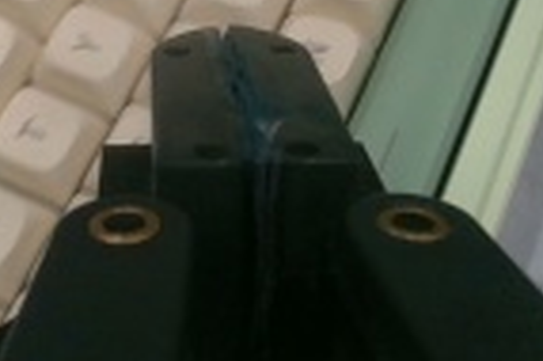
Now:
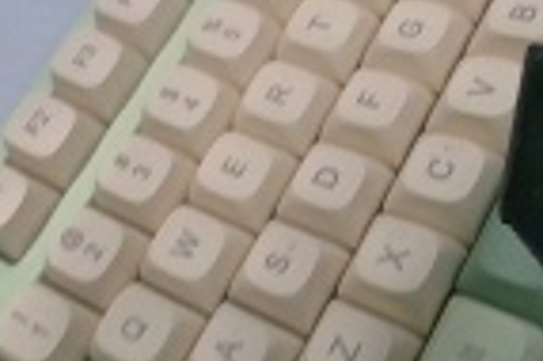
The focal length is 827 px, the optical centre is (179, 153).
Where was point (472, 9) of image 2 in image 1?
hidden
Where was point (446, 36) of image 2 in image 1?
hidden
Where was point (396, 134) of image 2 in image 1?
hidden
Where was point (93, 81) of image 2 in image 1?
out of view
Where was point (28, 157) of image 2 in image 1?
out of view
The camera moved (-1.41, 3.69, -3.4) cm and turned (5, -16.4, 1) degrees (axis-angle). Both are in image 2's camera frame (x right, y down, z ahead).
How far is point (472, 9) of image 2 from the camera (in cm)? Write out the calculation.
Same point in image 1: hidden, so can't triangulate
Depth by eye ≈ 17.0 cm
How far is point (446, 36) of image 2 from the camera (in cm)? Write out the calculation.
Same point in image 1: hidden, so can't triangulate
Depth by eye ≈ 16.6 cm
